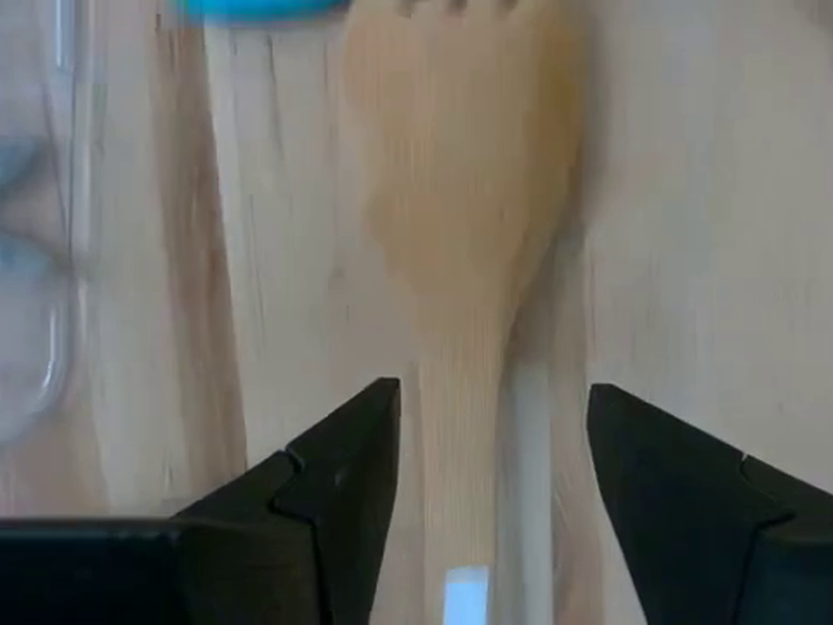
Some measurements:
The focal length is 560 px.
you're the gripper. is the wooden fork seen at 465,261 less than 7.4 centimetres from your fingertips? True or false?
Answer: True
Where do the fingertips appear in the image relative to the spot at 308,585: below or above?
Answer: Above
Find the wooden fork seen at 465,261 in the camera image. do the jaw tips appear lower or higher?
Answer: Lower
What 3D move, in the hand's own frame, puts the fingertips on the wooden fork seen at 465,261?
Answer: Left by 0.5 centimetres, up by 2.1 centimetres, forward by 3.9 centimetres
